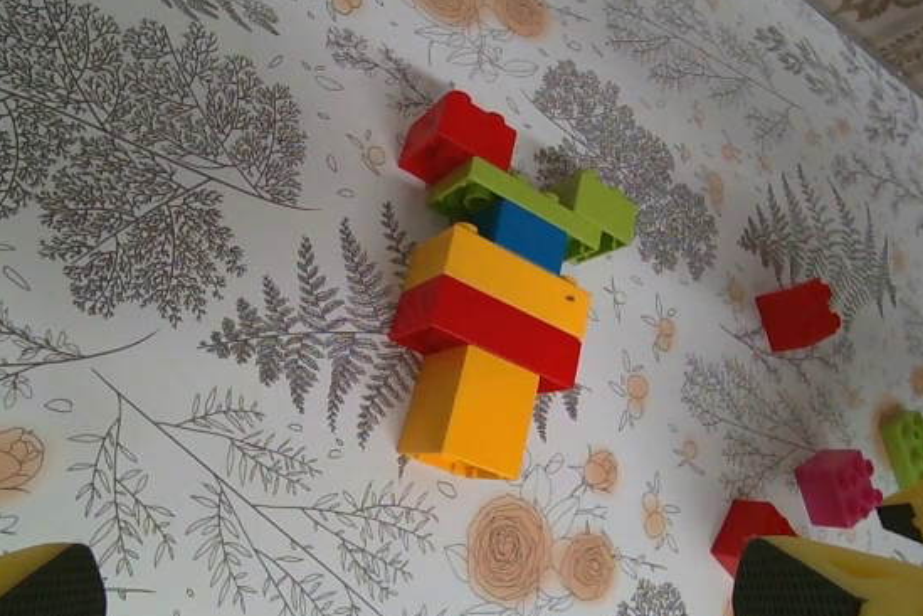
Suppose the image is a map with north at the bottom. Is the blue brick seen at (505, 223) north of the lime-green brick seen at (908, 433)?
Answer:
no
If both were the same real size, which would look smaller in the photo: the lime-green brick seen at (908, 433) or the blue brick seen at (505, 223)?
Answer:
the lime-green brick
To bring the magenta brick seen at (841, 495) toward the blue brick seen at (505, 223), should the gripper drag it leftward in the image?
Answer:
yes
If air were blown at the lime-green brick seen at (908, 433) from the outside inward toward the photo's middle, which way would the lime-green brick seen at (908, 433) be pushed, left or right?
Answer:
left
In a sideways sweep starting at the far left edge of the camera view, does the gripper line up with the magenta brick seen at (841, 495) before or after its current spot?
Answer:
after
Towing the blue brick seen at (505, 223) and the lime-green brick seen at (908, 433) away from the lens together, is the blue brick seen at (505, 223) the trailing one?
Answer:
yes
